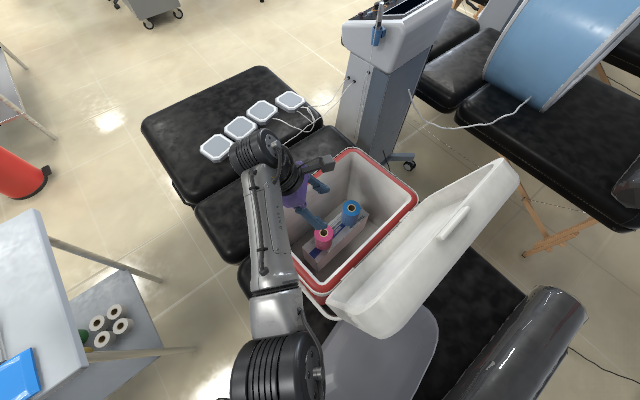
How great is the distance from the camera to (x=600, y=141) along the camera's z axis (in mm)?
1131

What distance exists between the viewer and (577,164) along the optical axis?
1.074m

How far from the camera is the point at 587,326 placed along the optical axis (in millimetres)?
1368

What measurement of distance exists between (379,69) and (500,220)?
1306 millimetres

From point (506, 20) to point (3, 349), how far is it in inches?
103.30

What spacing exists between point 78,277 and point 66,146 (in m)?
1.127

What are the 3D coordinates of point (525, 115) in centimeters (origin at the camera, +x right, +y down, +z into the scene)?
(97.0, -39.9, 120.9)

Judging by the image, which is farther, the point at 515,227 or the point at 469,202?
the point at 515,227

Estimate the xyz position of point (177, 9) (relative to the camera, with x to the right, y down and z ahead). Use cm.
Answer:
(-153.8, -205.5, 276.3)

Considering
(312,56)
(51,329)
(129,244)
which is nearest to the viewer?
(51,329)

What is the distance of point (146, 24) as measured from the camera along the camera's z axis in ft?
8.796

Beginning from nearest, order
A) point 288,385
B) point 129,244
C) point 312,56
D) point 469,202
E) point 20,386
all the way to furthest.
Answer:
point 288,385, point 469,202, point 20,386, point 129,244, point 312,56

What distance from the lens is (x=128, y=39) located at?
8.722ft

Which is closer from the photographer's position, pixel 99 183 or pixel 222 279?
pixel 222 279

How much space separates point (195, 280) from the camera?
58.73 inches

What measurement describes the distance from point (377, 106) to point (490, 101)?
588 millimetres

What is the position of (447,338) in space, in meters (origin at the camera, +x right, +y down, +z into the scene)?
(0.383, 0.416, 0.769)

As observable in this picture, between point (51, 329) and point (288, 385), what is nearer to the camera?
point (288, 385)

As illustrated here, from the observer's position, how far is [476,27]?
5.203 feet

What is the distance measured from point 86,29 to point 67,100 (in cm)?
114.6

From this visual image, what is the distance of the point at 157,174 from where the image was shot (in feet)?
6.066

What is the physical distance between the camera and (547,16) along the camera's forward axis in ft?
3.150

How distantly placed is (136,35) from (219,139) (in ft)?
8.592
